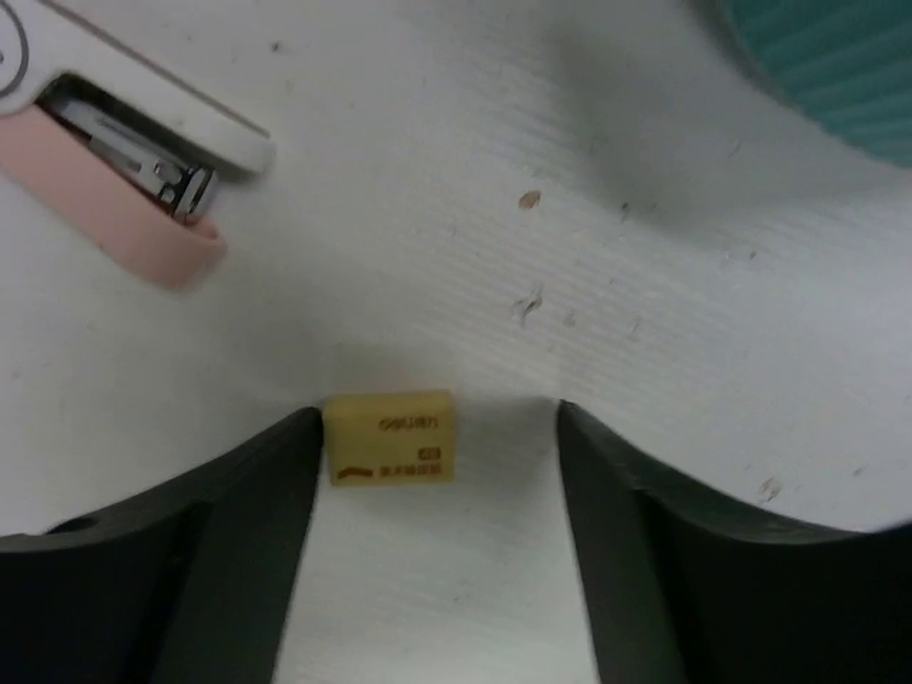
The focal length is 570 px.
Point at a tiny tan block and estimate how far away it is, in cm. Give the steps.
Pixel: (385, 438)
Opposite edges: (327, 441), (455, 435)
Apparent size = sqrt((455 - 327)**2 + (441 - 435)**2) = 128 px
Actual size ~ 3.2 cm
Depth = focal length * actual size / apparent size = 570 * 3.2 / 128 = 14.2 cm
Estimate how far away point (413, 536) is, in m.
0.16
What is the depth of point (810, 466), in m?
0.16
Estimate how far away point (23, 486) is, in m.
0.15
